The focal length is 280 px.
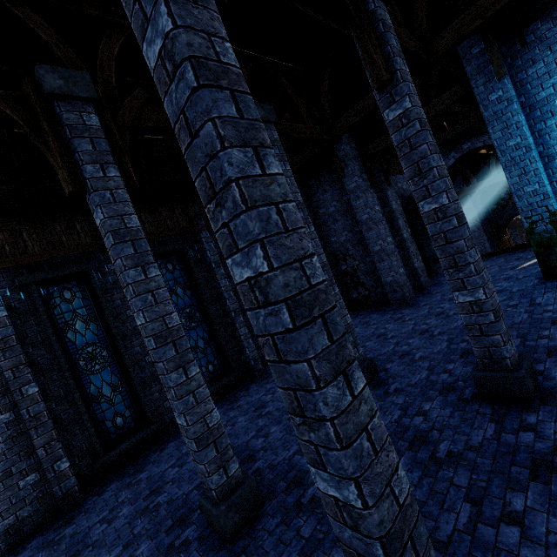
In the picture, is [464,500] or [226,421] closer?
[464,500]

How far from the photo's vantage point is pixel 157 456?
7.36 m

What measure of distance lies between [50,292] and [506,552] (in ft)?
32.8

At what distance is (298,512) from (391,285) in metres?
10.1

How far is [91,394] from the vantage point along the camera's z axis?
25.1 ft

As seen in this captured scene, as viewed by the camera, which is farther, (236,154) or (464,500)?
(464,500)

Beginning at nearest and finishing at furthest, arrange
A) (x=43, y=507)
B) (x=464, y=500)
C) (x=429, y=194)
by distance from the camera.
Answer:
(x=464, y=500)
(x=429, y=194)
(x=43, y=507)

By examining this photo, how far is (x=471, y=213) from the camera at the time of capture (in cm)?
2206

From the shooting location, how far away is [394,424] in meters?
5.07

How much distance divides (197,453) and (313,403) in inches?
127

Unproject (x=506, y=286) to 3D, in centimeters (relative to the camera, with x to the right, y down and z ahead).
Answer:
(788, 29, 960)

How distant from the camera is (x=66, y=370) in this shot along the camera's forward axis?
7.16 m

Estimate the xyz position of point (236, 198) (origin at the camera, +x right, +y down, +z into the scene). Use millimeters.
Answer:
(-267, -503, 1759)

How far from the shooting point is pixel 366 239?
12.6 metres

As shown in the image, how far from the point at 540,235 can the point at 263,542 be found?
422 inches

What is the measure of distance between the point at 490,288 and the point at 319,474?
4234mm

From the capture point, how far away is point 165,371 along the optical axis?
13.4 feet

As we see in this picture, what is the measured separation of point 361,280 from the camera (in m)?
13.8

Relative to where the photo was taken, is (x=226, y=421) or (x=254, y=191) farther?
(x=226, y=421)

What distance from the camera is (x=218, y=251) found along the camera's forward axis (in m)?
10.9

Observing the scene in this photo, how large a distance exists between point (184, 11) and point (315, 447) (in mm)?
3002

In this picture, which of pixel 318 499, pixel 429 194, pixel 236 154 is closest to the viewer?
pixel 236 154

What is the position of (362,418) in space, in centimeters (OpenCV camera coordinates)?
(57, 95, 189)
